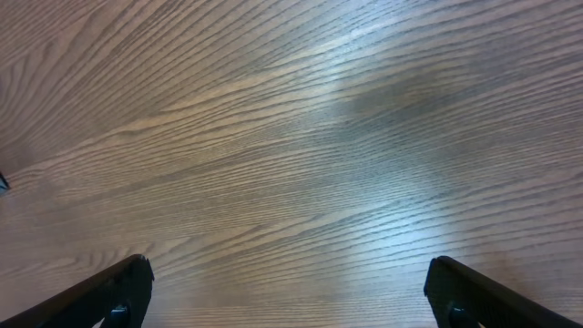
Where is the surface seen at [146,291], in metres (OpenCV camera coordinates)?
(-0.045, 0.041, 0.093)

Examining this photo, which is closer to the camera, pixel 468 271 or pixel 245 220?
pixel 468 271

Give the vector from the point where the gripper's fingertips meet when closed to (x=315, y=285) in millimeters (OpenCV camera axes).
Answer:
(33, 116, 267)

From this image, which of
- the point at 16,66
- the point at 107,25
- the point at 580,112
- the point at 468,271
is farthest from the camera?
the point at 16,66

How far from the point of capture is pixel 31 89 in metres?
0.38

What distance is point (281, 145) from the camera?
30.7 cm

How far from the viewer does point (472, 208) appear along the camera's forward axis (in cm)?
27.3

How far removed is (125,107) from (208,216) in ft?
0.54

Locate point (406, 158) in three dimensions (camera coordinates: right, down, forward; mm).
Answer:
(110, -3, 275)

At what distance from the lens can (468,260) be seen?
0.29 metres

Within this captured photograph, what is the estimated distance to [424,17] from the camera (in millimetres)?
231

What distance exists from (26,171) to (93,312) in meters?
0.52

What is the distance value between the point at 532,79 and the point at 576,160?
0.253ft

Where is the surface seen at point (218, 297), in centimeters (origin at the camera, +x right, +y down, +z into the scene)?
(-10.2, 19.5, 42.4)

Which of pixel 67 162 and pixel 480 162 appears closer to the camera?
pixel 480 162

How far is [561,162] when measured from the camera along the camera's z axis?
0.24 m

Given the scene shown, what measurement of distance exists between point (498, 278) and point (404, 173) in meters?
0.14

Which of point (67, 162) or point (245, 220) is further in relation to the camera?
point (67, 162)

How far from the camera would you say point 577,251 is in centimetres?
26.0

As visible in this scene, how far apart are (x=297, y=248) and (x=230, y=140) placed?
148 mm

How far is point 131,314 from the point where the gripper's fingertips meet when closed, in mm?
47

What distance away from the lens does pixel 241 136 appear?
1.041 ft

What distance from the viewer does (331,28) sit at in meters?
0.25

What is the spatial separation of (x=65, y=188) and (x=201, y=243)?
0.762 feet

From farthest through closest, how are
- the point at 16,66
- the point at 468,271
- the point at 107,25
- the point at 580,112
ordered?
the point at 16,66
the point at 107,25
the point at 580,112
the point at 468,271

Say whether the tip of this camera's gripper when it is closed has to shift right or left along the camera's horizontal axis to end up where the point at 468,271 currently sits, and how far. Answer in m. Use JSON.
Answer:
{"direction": "right", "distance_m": 0.048}

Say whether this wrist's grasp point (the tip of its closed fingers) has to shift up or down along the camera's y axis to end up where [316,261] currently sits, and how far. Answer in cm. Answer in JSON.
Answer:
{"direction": "down", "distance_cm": 8.1}
